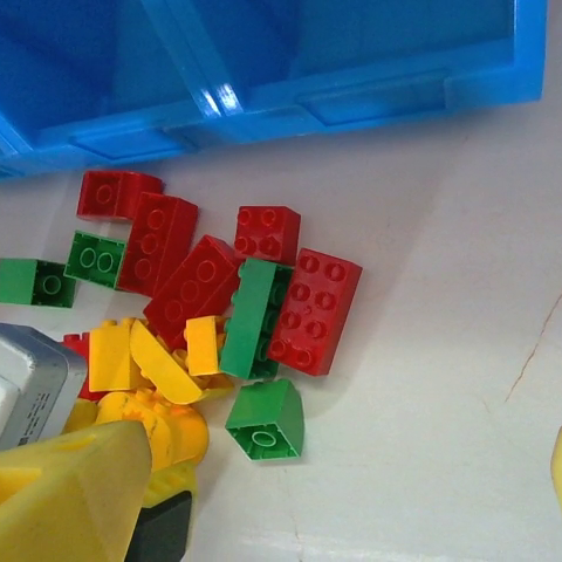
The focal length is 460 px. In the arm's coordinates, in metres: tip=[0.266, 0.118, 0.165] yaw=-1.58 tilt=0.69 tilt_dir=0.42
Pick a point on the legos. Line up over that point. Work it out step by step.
Legos: pixel (196, 293)
Spot straight below the gripper: (448, 389)
Offset right in the picture: about -0.141 m
Offset up in the picture: about 0.052 m
Picture right, in the arm's axes = (cos(yaw), sin(yaw)) = (cos(-1.58), sin(-1.58)) = (-0.009, -1.000)
Picture up, in the arm's axes = (-sin(yaw), cos(yaw)) = (1.000, -0.009)
Move = offset right * picture right + offset up * picture up = -0.141 * (-0.009, -1.000) + 0.052 * (1.000, -0.009) = (0.053, 0.141) m
Goal = tip + move = (0.266, 0.118) + (0.053, 0.141) = (0.319, 0.259) m
Distance to move = sqrt(0.053^2 + 0.141^2) = 0.151 m
Already lined up (within 0.02 m)? 0.151 >= 0.02, so no
